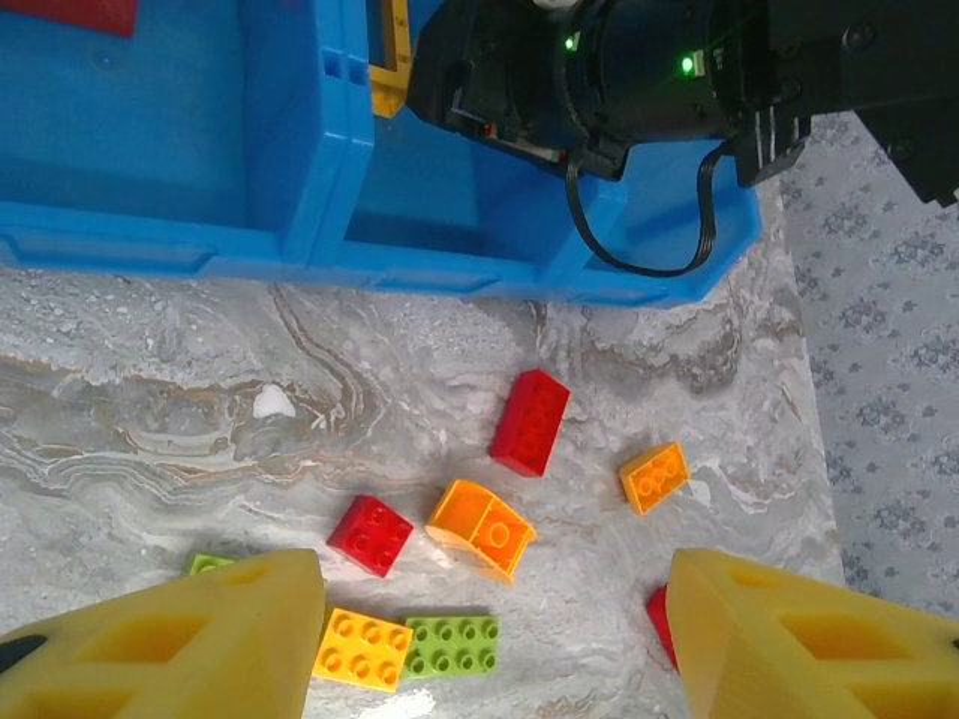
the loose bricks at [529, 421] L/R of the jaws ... right
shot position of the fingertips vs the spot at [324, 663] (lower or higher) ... higher
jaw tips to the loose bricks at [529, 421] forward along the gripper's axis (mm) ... 255
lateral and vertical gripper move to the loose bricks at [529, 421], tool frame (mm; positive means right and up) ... [23, -126]
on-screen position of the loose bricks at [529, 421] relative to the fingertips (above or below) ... above
